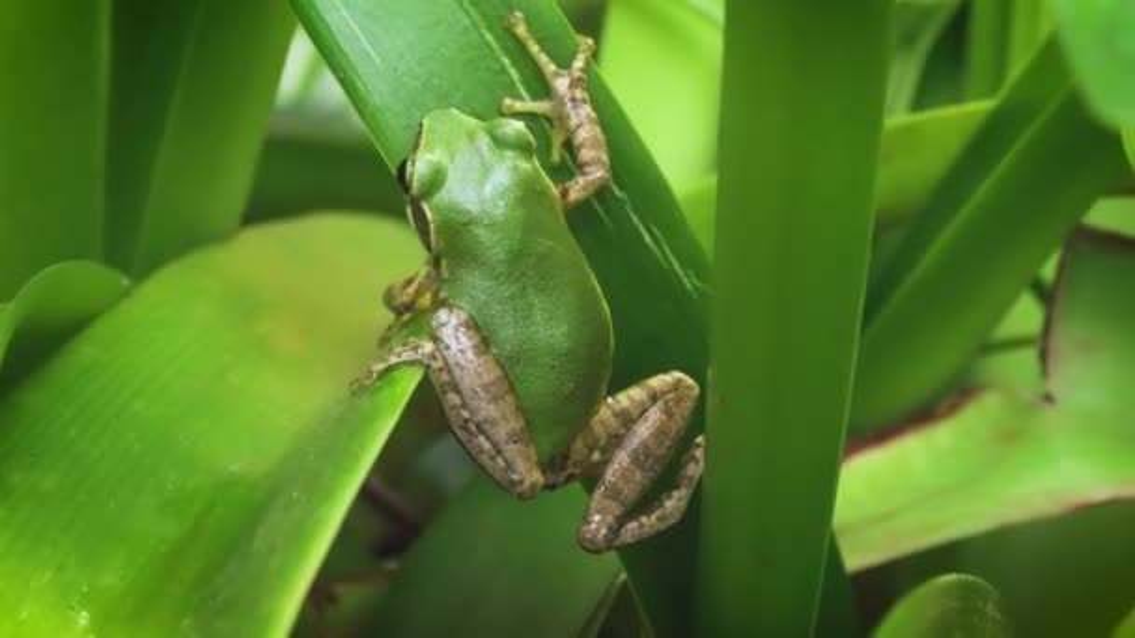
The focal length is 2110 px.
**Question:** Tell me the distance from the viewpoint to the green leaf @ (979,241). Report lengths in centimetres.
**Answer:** Somewhere near 23.4 cm.

